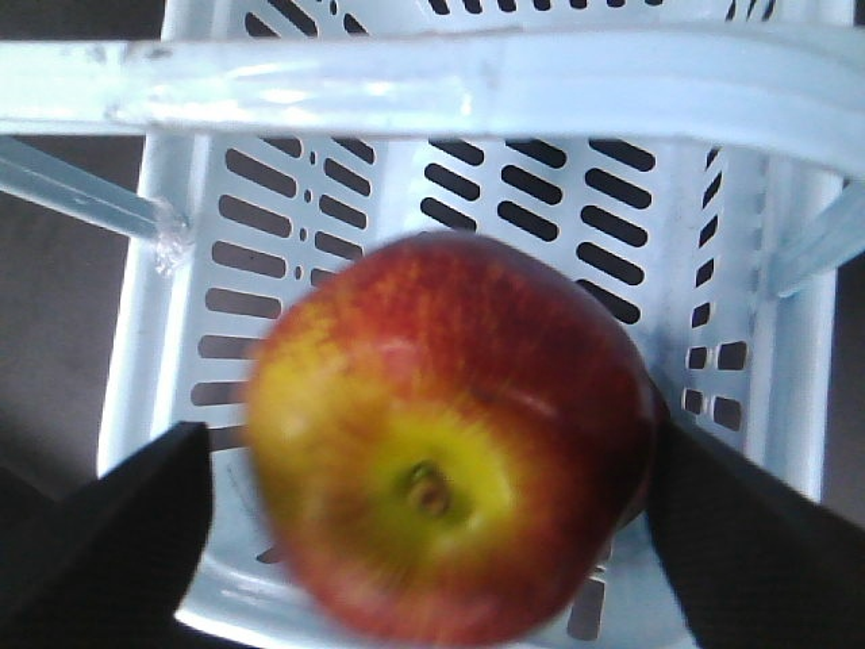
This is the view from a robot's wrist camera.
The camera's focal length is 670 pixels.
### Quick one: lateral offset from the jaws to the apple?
3 millimetres to the right

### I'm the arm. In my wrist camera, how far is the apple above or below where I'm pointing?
12 millimetres up

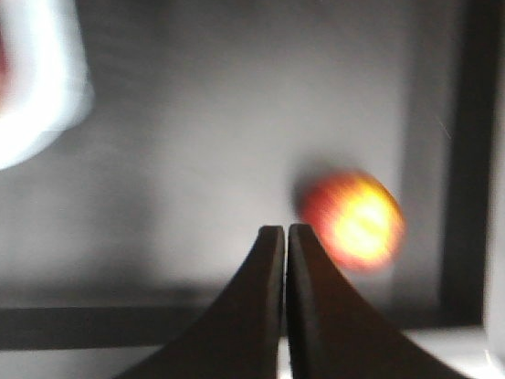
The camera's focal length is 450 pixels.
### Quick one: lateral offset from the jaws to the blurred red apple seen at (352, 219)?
48 millimetres to the right

